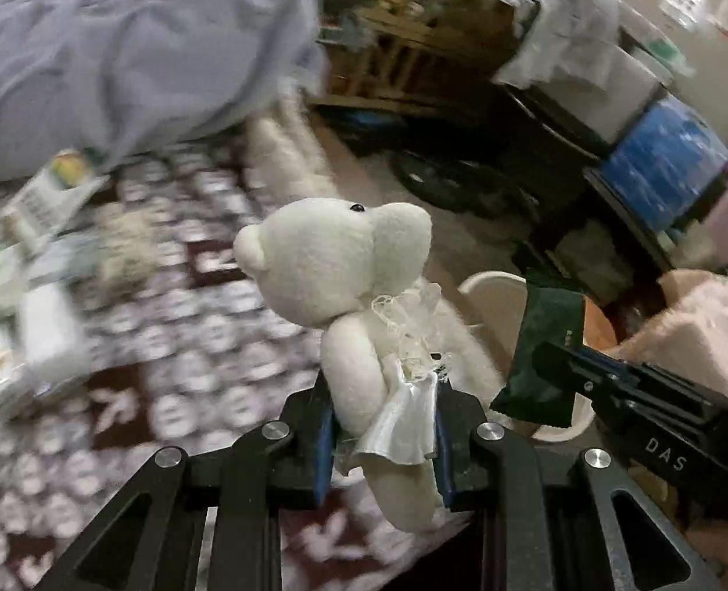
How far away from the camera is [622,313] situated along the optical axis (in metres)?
0.951

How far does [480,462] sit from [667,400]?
16.1 cm

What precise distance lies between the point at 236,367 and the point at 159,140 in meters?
0.235

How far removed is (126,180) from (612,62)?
4.497ft

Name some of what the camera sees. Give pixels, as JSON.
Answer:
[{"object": "white box", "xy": [46, 333]}]

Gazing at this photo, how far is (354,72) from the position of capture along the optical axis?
3.196 ft

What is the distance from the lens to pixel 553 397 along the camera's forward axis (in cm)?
17.4

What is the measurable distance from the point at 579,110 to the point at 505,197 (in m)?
0.485

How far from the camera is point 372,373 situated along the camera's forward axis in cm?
9.6

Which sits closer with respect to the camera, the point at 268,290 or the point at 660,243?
the point at 268,290

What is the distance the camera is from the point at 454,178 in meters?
1.333

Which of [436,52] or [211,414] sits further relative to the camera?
[436,52]

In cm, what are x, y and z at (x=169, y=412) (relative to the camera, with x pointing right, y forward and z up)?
(-12.2, 19.3, -7.4)

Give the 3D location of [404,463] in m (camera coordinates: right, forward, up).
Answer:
(0.010, 0.087, -0.044)

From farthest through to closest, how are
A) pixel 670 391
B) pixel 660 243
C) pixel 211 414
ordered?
pixel 660 243 > pixel 211 414 > pixel 670 391

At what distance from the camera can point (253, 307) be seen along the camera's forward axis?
0.852 feet

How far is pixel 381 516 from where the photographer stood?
17.8cm

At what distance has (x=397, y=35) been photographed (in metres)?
0.893
